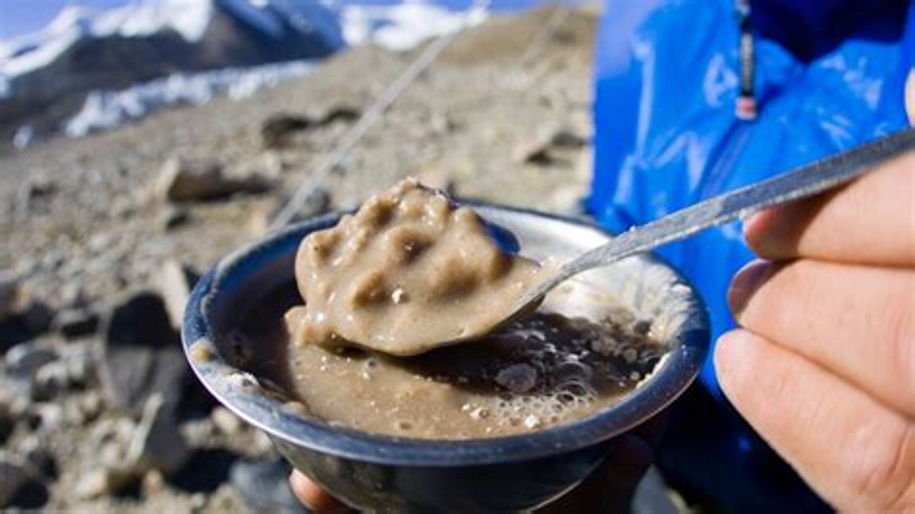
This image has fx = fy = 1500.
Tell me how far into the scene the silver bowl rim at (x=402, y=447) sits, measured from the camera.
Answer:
0.346 m
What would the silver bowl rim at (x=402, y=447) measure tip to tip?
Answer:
0.118 m
